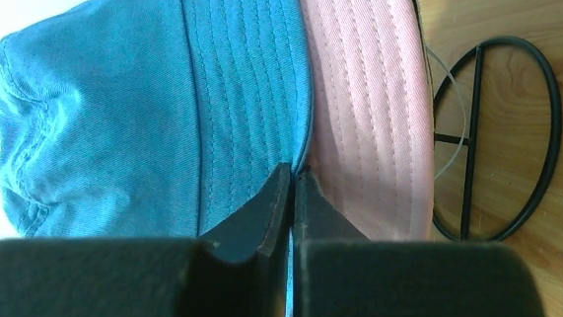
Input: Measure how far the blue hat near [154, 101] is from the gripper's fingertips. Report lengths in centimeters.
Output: 6.2 cm
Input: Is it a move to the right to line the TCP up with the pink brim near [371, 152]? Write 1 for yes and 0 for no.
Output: 1
